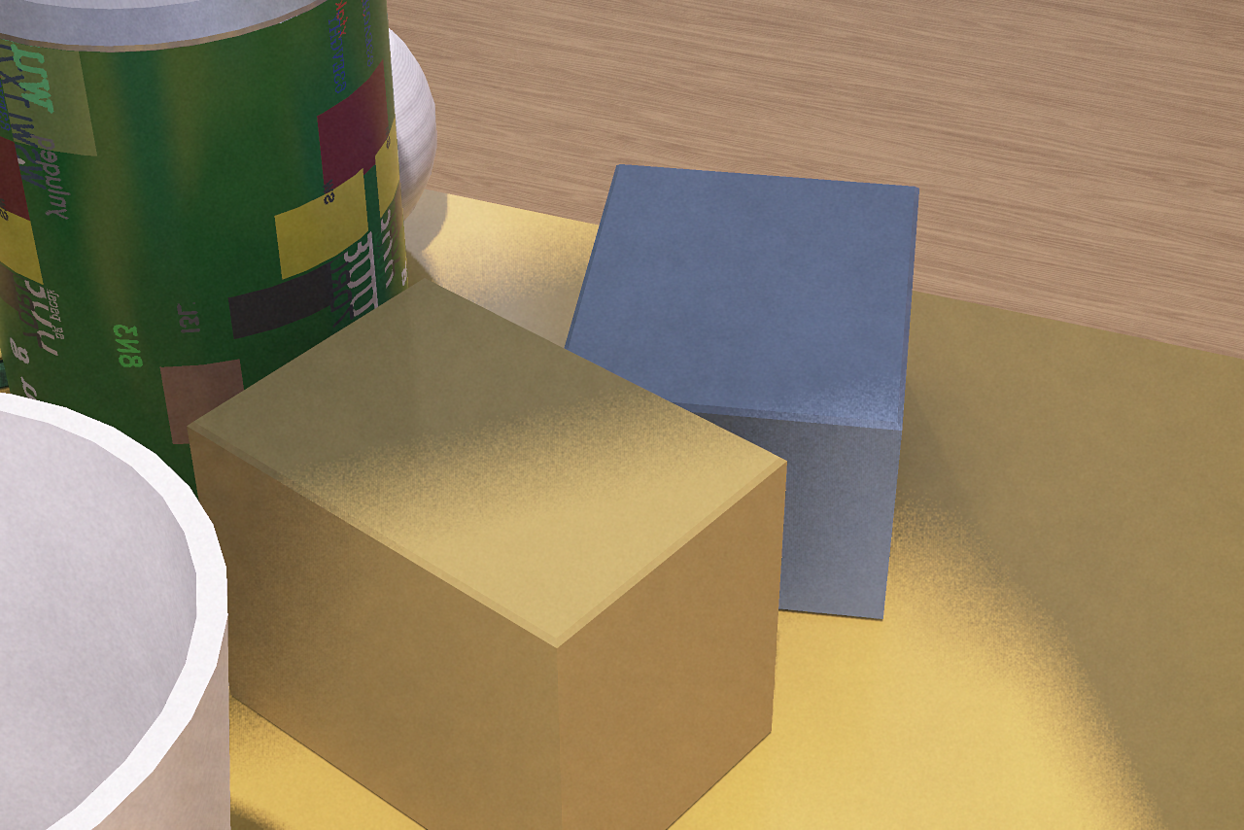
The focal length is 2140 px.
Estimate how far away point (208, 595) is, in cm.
21.1
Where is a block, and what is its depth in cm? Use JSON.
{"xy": [771, 343], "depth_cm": 36.3}
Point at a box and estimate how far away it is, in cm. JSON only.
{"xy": [494, 572], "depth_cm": 29.6}
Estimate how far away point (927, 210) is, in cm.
193.3
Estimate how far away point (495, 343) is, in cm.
33.8
